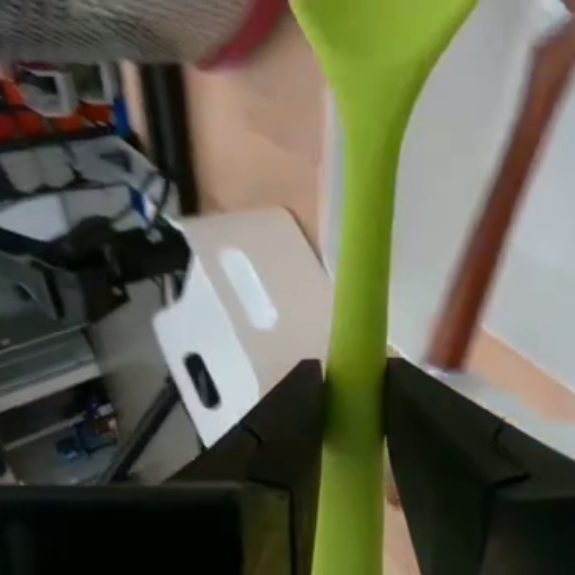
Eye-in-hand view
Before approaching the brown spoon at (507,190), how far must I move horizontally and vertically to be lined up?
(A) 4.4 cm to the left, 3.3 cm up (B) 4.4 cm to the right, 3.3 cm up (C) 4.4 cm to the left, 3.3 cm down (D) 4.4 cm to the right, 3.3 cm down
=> (B) 4.4 cm to the right, 3.3 cm up
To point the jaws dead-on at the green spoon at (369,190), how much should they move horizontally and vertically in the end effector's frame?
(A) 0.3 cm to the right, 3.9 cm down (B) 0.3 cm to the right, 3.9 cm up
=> (B) 0.3 cm to the right, 3.9 cm up
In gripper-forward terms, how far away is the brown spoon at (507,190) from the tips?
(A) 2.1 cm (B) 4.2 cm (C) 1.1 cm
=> (B) 4.2 cm
